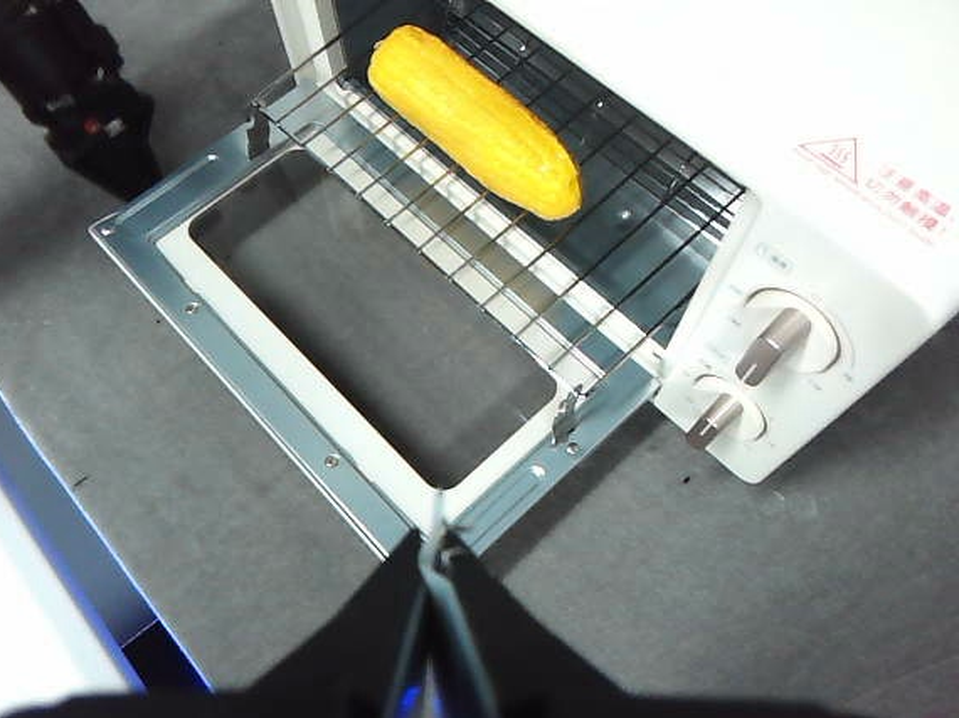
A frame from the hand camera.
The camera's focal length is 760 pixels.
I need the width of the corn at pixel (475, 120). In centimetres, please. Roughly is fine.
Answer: 4 centimeters or so.
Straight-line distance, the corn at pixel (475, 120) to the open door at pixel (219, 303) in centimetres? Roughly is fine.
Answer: Roughly 17 centimeters in a straight line.
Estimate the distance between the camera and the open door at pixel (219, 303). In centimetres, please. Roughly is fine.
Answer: 42 centimeters.
